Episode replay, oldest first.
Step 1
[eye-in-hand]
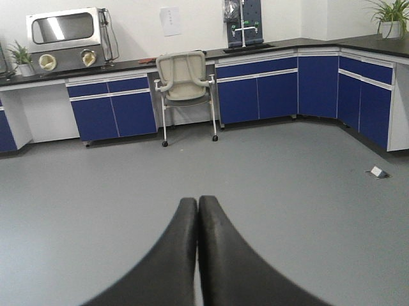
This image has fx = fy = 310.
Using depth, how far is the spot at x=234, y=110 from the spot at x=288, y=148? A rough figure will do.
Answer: approx 0.8 meters
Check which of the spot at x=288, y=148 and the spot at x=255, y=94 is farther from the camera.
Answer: The spot at x=255, y=94 is further away.
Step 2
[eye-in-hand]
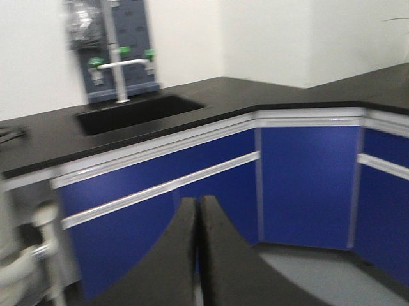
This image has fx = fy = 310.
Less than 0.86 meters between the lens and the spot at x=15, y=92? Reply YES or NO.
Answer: NO
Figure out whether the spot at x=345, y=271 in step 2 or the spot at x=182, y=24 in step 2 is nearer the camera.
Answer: The nearer one is the spot at x=345, y=271 in step 2.
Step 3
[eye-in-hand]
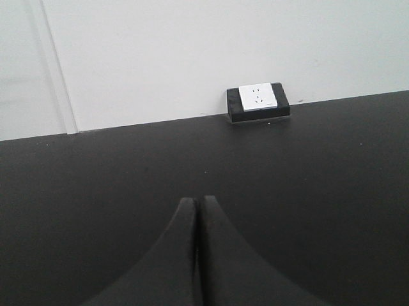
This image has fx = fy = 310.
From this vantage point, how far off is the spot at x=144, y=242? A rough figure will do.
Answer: Roughly 0.4 meters.
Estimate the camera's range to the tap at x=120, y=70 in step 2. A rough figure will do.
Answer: It's about 1.6 meters away.
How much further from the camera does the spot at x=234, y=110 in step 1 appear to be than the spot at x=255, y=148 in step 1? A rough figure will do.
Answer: That's about 0.5 meters.
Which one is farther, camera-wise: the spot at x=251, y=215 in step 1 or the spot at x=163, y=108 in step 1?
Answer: My answer is the spot at x=163, y=108 in step 1.
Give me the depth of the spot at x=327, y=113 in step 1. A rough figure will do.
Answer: Depth: 3.0 meters.
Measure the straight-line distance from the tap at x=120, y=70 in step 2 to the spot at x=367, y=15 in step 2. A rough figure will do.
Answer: My estimate is 1.2 meters.
